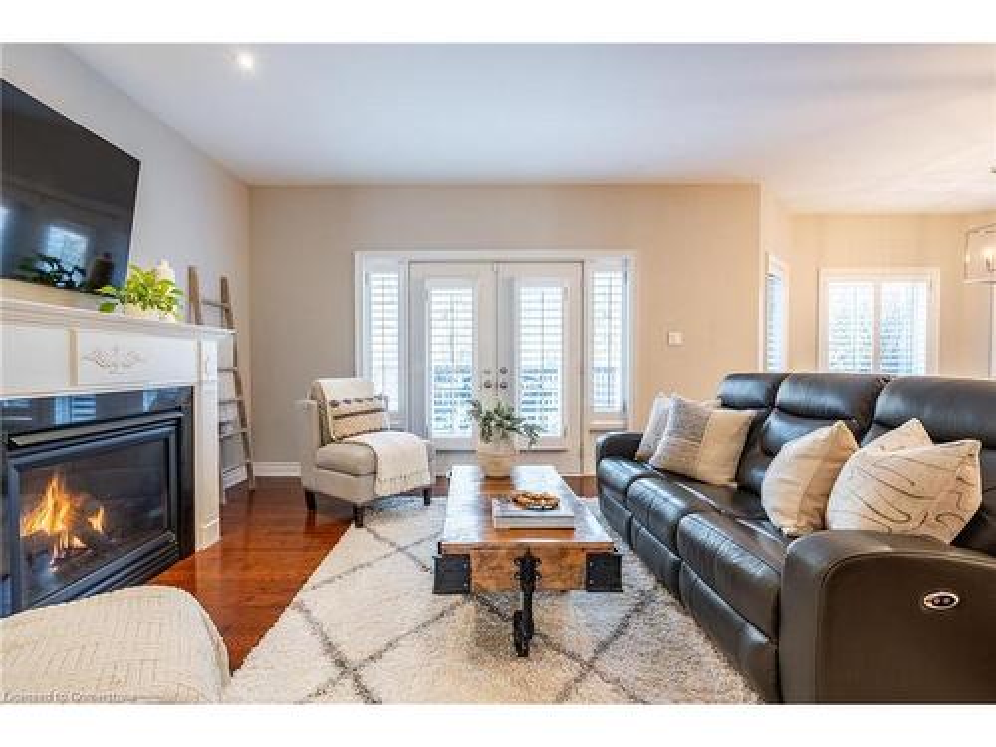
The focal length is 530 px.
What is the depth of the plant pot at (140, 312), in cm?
269.3
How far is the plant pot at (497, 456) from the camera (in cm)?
290.4
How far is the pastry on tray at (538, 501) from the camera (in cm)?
216.4
